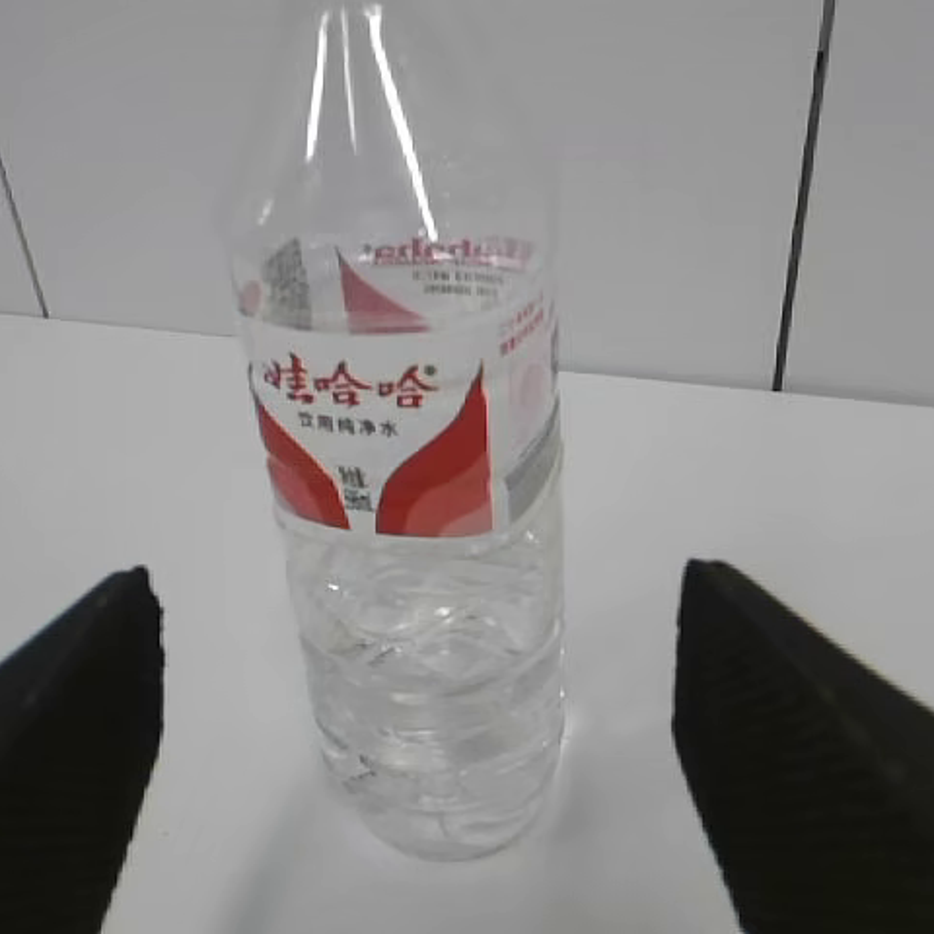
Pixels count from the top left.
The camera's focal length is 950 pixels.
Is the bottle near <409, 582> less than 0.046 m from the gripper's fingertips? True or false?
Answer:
False
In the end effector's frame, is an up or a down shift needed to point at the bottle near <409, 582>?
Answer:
Down
